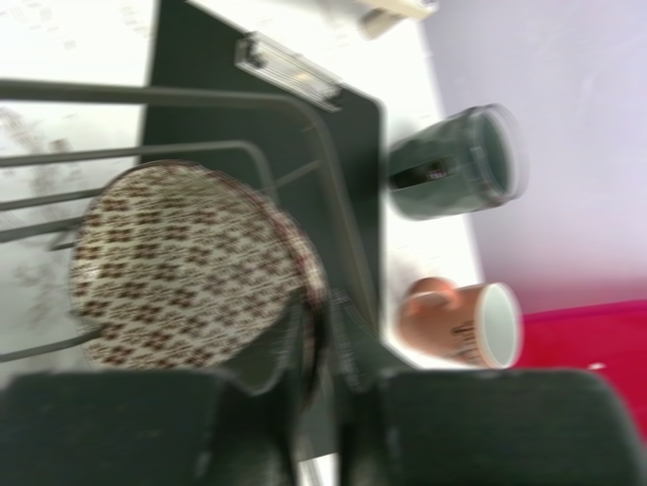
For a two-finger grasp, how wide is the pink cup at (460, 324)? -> Best guess: 0.060 m.
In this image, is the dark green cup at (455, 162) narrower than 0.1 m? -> yes
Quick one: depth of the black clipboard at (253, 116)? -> Somewhere near 0.291 m.
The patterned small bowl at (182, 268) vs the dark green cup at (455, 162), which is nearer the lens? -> It looks like the patterned small bowl is nearer.
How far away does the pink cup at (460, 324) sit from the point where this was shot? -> Close to 0.303 m.
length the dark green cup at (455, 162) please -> 0.126 m end to end.
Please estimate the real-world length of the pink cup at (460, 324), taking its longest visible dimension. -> It comes to about 0.102 m.
